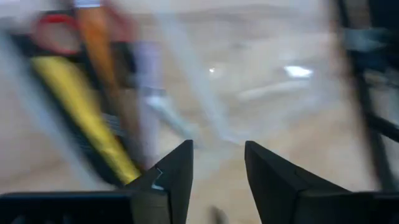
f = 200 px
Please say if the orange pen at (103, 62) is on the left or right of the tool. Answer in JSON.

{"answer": "left"}

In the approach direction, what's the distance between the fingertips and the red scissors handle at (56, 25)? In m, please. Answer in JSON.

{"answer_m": 0.078}

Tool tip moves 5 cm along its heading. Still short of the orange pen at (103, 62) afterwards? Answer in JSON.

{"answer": true}

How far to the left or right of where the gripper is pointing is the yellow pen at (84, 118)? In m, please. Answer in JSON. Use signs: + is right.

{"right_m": -0.106}

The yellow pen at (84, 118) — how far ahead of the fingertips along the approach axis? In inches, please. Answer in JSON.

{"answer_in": 2.2}

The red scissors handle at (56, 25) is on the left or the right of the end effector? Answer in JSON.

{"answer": "left"}

